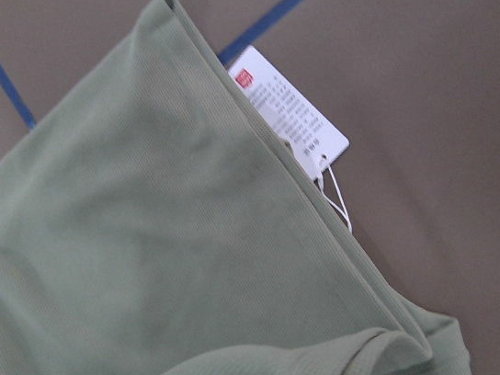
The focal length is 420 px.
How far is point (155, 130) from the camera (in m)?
0.323
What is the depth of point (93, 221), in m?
0.338
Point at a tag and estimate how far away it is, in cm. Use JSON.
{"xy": [292, 118], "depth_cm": 29.8}
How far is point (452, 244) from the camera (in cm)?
27.7
